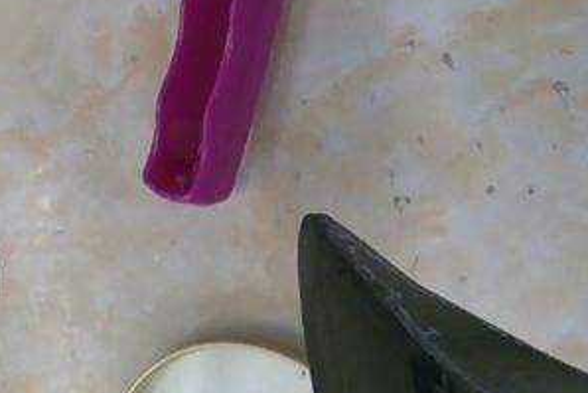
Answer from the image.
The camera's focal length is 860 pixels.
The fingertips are 11 centimeters off the table.
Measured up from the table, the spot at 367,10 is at 0 centimeters.
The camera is 25 centimeters above the table.
